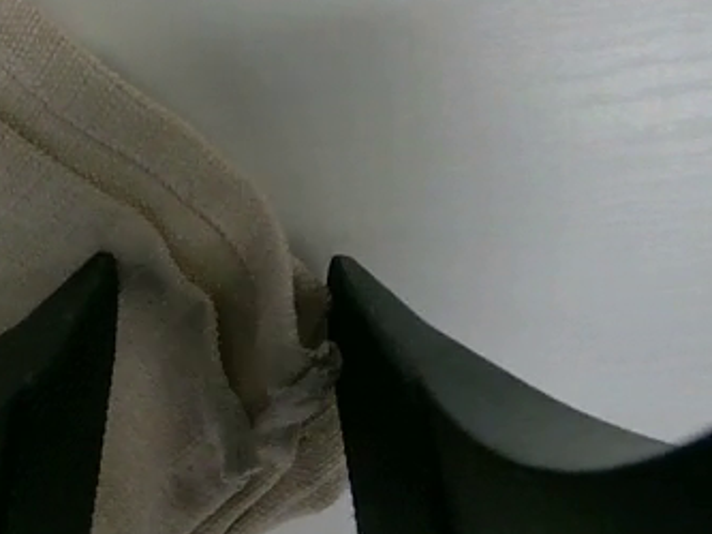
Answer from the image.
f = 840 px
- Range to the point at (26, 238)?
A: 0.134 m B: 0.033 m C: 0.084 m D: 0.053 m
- A
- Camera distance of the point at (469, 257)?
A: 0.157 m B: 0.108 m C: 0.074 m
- A
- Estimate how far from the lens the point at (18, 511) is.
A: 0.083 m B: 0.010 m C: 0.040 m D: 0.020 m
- A
